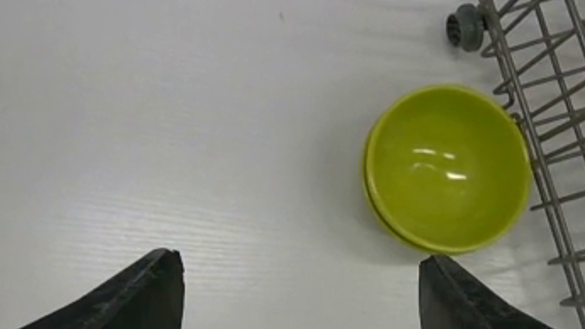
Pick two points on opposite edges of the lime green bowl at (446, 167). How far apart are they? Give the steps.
True size ≈ 11.1 cm
Edge pixels: (422, 88), (469, 251)
Size in the image = √((469 − 422)² + (251 − 88)²) = 170 px
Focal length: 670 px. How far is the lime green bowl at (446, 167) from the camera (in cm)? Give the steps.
Depth = focal length × true size ÷ size in the image = 670 × 11.1 ÷ 170 = 43.7 cm
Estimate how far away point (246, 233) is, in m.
0.465
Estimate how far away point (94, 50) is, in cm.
47.3
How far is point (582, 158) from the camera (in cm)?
49.3
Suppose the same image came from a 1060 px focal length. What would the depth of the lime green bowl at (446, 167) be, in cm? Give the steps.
Depth = focal length × true size ÷ size in the image = 1060 × 11.1 ÷ 170 = 69.2 cm
